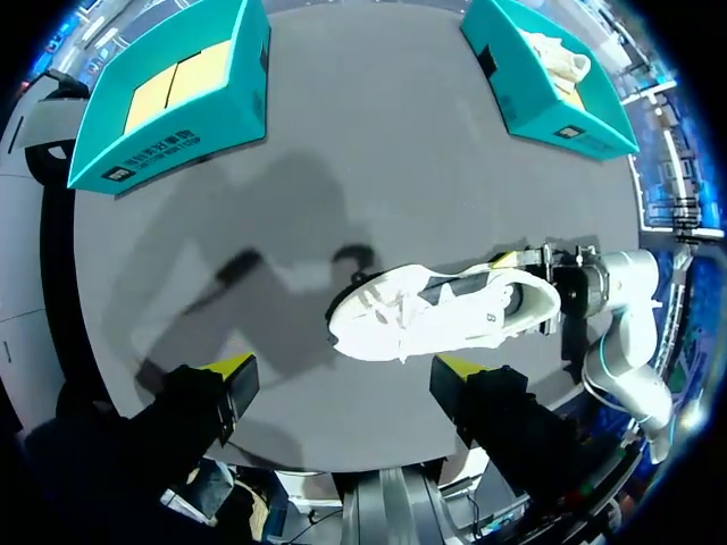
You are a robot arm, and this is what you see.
the sneaker at (437, 316) distance to camera:
245 mm
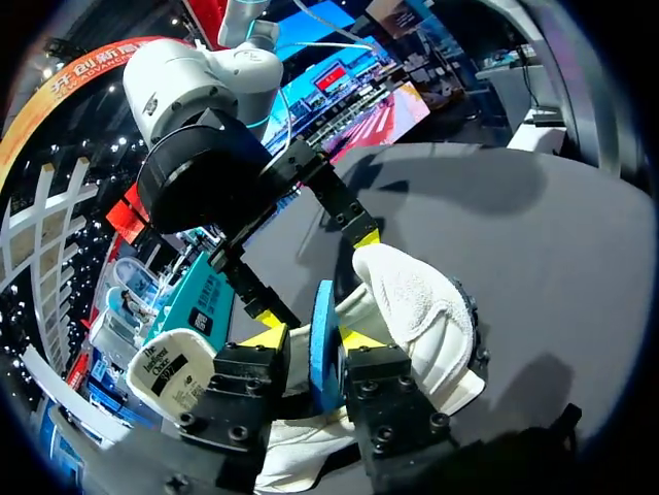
the shoe at (422, 308) distance to camera:
81 mm
